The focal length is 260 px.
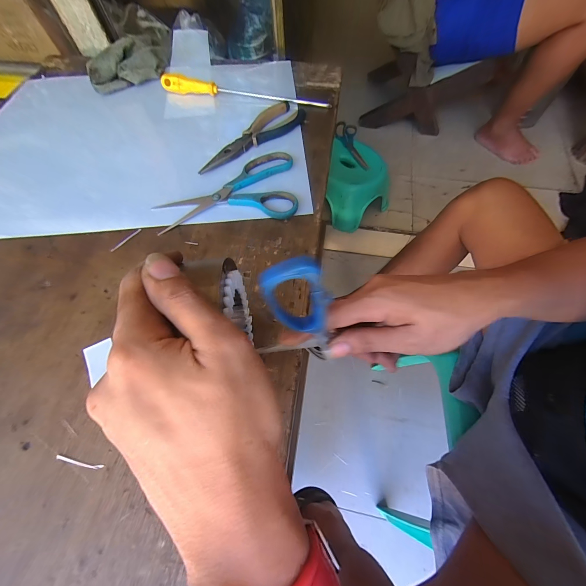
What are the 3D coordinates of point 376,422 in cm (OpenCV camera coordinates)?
(25.3, 39.3, 79.4)

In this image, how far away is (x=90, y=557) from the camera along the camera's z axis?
0.196m

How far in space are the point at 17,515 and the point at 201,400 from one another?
24.1cm

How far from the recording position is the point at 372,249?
1.063 meters

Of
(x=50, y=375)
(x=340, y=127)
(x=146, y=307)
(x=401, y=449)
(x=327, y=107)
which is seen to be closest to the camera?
(x=146, y=307)

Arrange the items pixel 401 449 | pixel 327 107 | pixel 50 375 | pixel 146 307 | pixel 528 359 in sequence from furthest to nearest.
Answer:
pixel 401 449 → pixel 327 107 → pixel 528 359 → pixel 50 375 → pixel 146 307

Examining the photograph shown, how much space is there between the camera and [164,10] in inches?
48.35

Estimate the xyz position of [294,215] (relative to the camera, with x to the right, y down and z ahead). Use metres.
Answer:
(0.002, -0.100, 0.338)

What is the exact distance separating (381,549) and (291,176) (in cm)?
93.2

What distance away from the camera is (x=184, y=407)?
0.109 m

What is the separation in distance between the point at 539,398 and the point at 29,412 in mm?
556

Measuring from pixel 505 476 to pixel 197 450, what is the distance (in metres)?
0.372

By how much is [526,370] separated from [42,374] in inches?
22.76

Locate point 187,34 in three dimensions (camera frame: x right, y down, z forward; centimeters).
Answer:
(-21.9, -53.6, 54.5)

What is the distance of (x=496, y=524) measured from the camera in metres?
0.266

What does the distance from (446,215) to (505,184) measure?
10.2 centimetres

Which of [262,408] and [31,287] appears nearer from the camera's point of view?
[262,408]

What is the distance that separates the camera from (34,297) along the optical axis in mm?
295

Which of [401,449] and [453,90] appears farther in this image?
[453,90]

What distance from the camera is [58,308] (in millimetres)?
289

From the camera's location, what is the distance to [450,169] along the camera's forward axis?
1.054 m

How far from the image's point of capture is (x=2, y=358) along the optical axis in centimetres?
26.5
